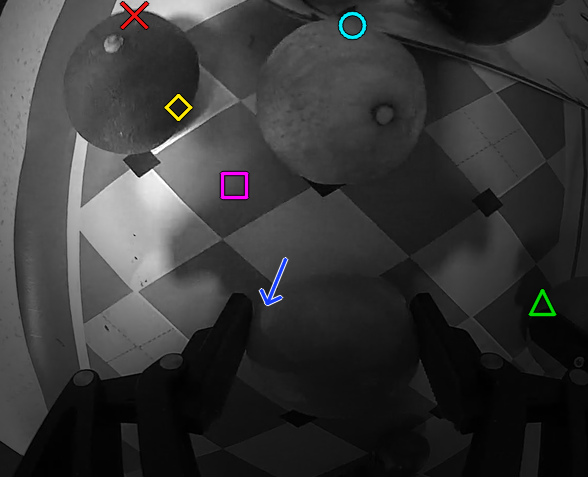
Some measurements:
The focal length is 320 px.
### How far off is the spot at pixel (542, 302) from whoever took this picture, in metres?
0.130 m

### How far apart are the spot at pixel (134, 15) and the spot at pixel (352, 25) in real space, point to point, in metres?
0.073 m

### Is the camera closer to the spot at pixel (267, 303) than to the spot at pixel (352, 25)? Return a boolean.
false

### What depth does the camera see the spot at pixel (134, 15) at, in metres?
0.078 m

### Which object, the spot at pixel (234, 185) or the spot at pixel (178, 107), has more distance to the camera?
the spot at pixel (234, 185)

